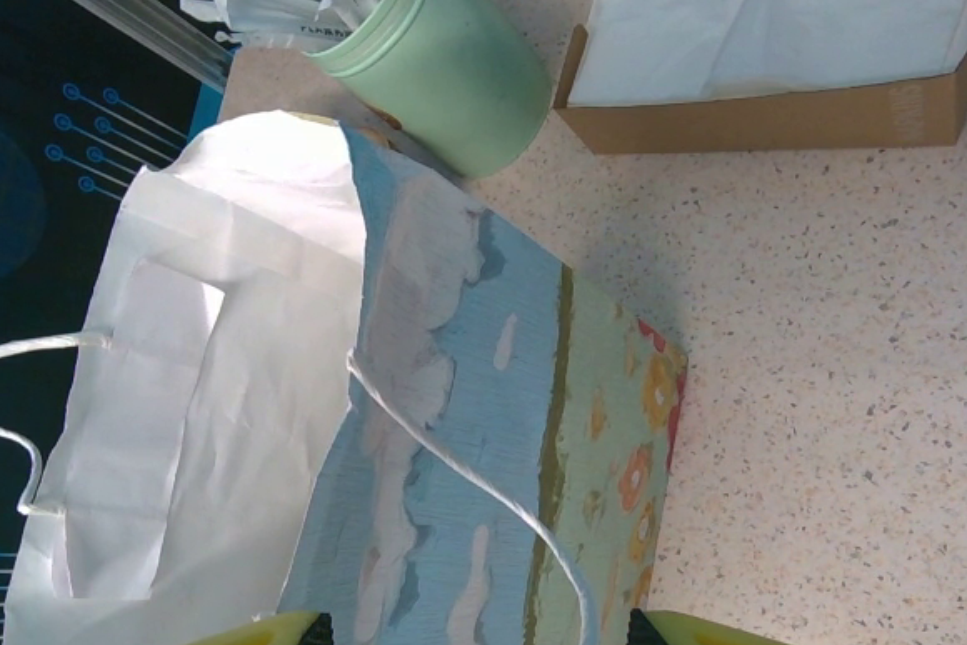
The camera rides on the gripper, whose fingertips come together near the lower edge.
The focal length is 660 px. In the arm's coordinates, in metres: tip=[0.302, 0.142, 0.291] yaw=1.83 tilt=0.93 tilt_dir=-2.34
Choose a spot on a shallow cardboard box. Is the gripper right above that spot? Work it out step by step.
Shallow cardboard box: pixel (912, 110)
Where the gripper would land: (814, 609)
Offset right in the picture ≈ 0.081 m
Offset up in the picture ≈ 0.222 m
Picture right, in the arm's axes = (cos(yaw), sin(yaw)) = (cos(1.83), sin(1.83)) = (-0.256, 0.967)
Picture up, in the arm's axes = (-sin(yaw), cos(yaw)) = (-0.967, -0.256)
Move = offset right × picture right + offset up × picture up = 0.081 × (-0.256, 0.967) + 0.222 × (-0.967, -0.256) = (-0.235, 0.021) m
New position = tip + move = (0.302, 0.142) + (-0.235, 0.021) = (0.067, 0.163) m
Length of the move = √((-0.235)² + 0.021²) = 0.236 m
Lined up (within 0.02 m)? 0.236 ≥ 0.02, so no
